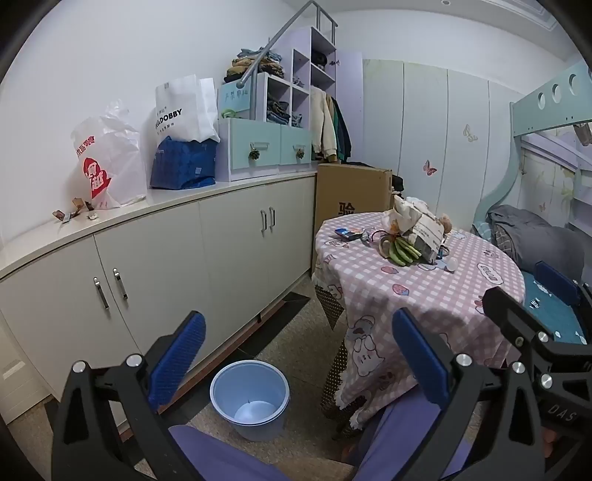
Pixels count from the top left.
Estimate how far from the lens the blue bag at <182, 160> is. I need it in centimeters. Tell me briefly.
Somewhere near 77.3 centimetres.
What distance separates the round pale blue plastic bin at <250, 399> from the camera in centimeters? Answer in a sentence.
That's 75.0 centimetres.
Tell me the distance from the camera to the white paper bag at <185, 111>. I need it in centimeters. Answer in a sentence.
I'd estimate 71.6 centimetres.
